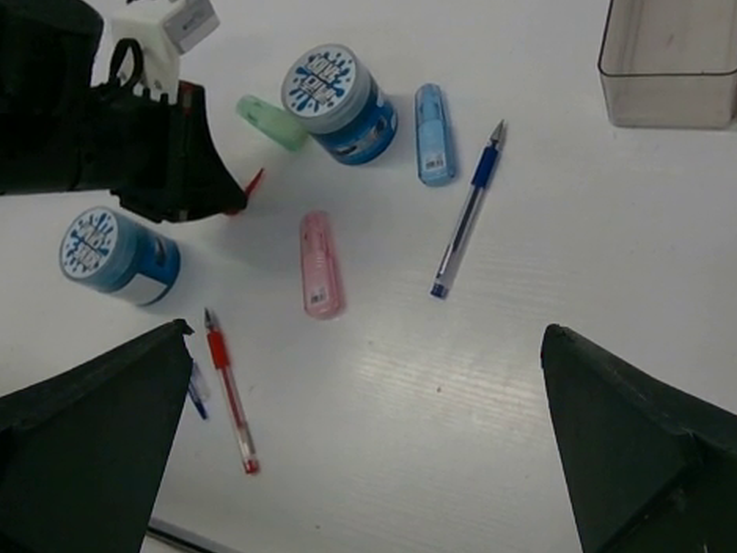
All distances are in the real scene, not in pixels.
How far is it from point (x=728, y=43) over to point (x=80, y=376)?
43.5 centimetres

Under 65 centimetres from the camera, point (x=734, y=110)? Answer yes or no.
yes

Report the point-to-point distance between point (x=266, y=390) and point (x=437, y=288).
14.9 centimetres

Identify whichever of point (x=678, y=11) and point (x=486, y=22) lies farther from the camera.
point (x=486, y=22)

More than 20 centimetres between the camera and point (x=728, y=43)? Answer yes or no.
yes

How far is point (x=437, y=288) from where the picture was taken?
42.2 centimetres

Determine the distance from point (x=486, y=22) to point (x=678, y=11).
13.8 centimetres

